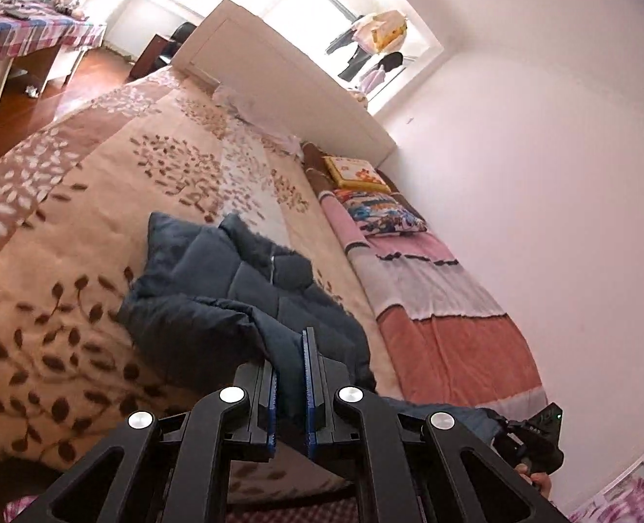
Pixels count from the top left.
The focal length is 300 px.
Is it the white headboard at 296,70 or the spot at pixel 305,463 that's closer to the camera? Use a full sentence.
For the white headboard at 296,70 versus the spot at pixel 305,463, closer to the camera is the spot at pixel 305,463.

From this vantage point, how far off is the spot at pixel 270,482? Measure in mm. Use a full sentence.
In this image, the depth of the spot at pixel 270,482 is roughly 323 mm.

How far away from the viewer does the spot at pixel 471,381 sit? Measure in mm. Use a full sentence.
Along the camera's viewing axis, the spot at pixel 471,381 is 828 mm out.

